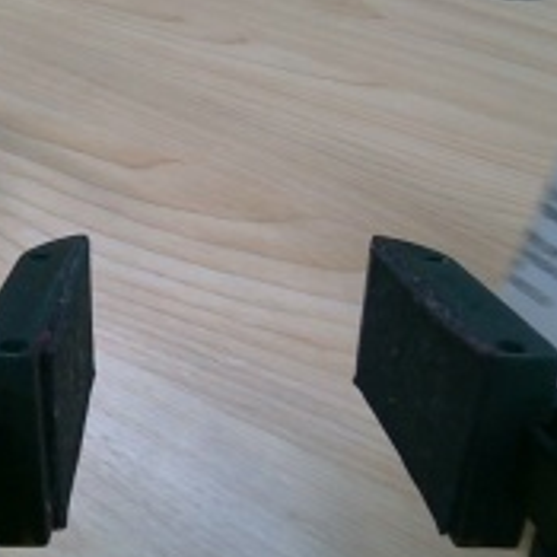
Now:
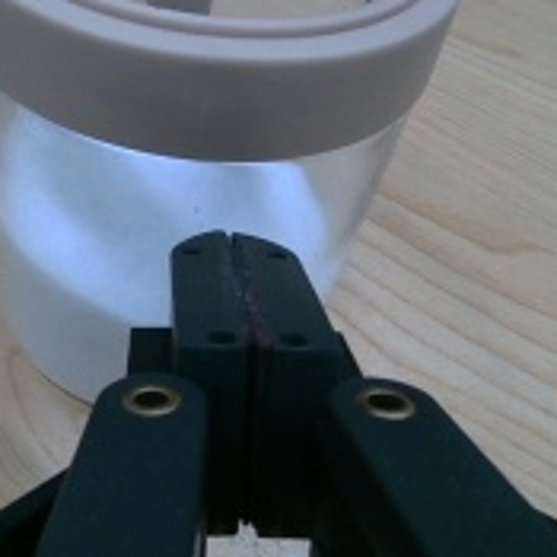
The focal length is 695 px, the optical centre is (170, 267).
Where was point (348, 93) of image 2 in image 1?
out of view
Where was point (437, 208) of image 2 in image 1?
[93, 144]
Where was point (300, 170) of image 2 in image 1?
out of view
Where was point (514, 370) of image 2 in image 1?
[135, 249]
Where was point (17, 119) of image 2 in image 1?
out of view
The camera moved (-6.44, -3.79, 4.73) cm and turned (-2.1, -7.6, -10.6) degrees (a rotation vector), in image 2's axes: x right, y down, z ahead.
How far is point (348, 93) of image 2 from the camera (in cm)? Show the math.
Same point in image 1: out of view, so can't triangulate
Depth ≈ 9.0 cm
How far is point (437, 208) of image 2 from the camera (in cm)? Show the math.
Same point in image 1: (93, 144)
Lens distortion: small
Without the rotation = (93, 144) rotated by (2.1, 7.6, 10.6) degrees = (211, 115)
Parallax in x = 211 - 437 = -226 px
Pixels from centre = 211 - 170 = 41 px
Depth = (focal length * move right - pixels from centre * move ahead) / parallax = (695 * (-6.44) - 41 * 4.73) / (-226) = (-4475.8 - 193.93) / (-226) = -4669.73 / (-226) = 20.7 cm
